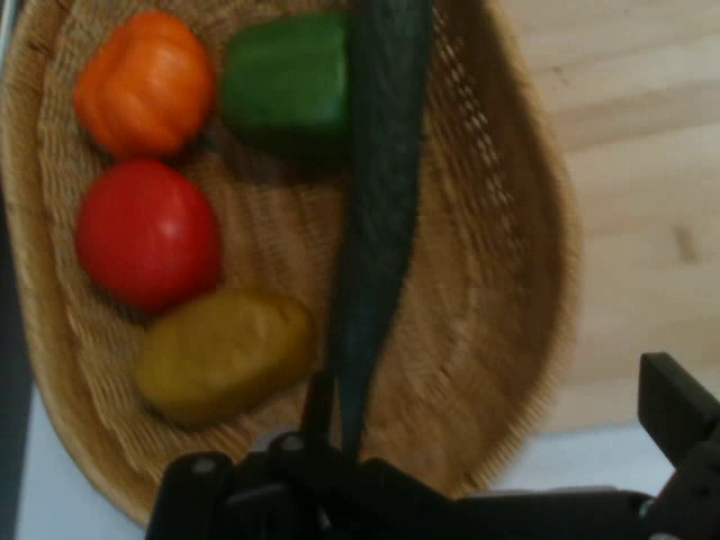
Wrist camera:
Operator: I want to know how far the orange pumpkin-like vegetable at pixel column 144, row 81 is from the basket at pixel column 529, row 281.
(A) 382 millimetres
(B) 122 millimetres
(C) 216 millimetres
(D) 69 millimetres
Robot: (C) 216 millimetres
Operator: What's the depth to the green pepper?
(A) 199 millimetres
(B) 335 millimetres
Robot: (B) 335 millimetres
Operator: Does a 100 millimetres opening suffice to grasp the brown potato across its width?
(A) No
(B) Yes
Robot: (B) Yes
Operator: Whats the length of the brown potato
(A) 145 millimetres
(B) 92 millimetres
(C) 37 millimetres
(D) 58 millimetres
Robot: (B) 92 millimetres
